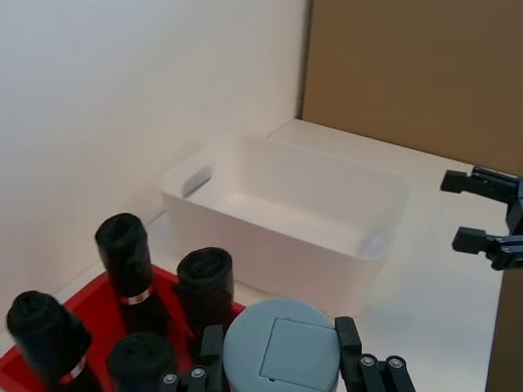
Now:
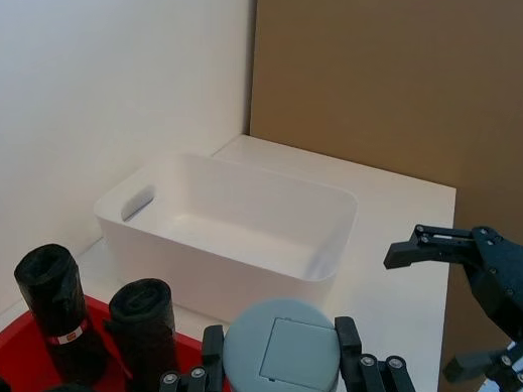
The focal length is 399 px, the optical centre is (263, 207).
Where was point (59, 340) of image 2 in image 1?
[130, 300]
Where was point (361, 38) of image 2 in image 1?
[421, 20]
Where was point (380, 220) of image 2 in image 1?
[433, 206]
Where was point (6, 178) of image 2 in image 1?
[83, 154]
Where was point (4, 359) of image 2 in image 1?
[81, 314]
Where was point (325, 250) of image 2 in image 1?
[376, 233]
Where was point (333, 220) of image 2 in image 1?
[385, 203]
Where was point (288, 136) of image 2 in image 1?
[341, 120]
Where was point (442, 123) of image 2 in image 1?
[505, 108]
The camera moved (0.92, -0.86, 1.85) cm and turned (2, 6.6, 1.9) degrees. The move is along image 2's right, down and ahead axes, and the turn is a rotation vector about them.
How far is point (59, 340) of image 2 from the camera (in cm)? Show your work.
In image 1: (130, 300)
Lens distortion: small
Corrected for the turn = (130, 300) rotated by (-2, -6.6, -1.9) degrees = (79, 325)
Parallax in x = 79 - 59 = 20 px
Pixels from centre = 79 - 263 = -184 px
Depth = (focal length * move right - pixels from centre * move ahead) / parallax = (399 * 0.92 - (-184) * 1.85) / 20 = (367.08 - (-340.4)) / 20 = 707.48 / 20 = 35.4 cm
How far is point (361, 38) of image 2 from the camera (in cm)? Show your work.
In image 1: (421, 20)
Lens distortion: small
Corrected for the turn = (421, 20) rotated by (-2, -6.6, -1.9) degrees = (362, 39)
Parallax in x = 362 - 361 = 1 px, too small to triangulate
Estimated depth: about 77.5 cm
